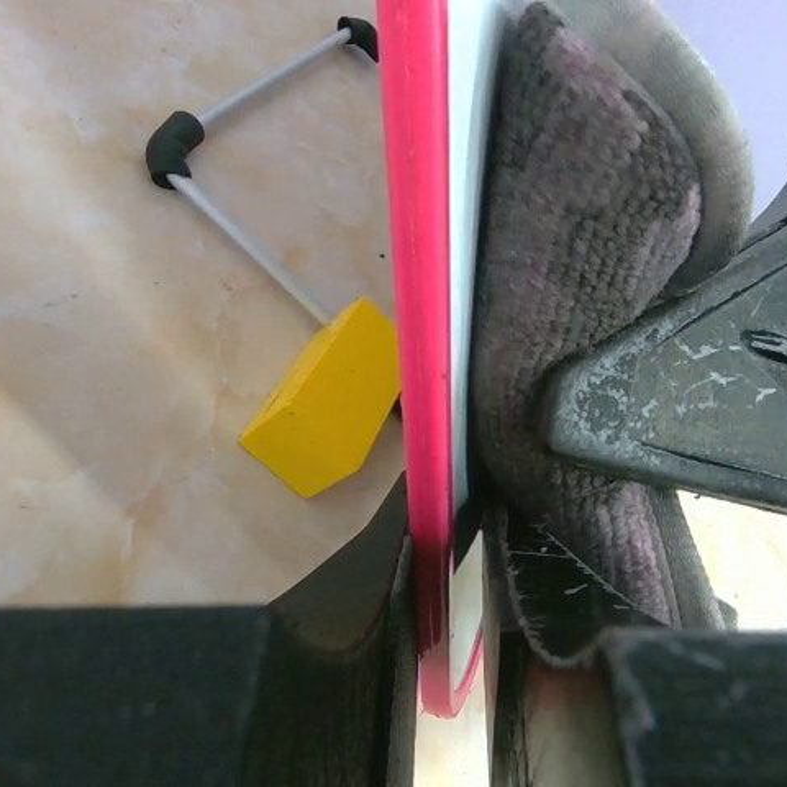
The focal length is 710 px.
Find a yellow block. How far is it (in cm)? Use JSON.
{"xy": [312, 430], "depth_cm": 17.6}
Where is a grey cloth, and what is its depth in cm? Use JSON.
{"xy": [597, 220], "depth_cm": 9.4}
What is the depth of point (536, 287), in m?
0.10
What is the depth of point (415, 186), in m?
0.08
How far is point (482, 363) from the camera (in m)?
0.11
